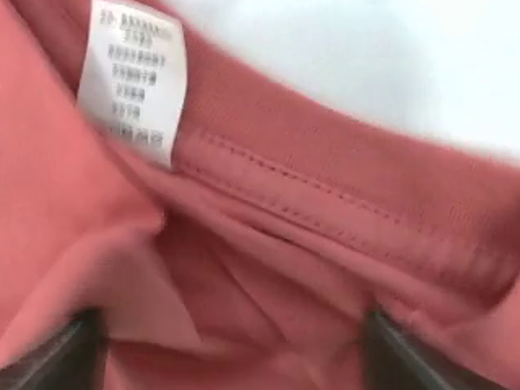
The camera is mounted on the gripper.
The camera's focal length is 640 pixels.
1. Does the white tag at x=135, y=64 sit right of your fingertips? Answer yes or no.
no
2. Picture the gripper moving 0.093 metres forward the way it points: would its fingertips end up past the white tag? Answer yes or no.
yes
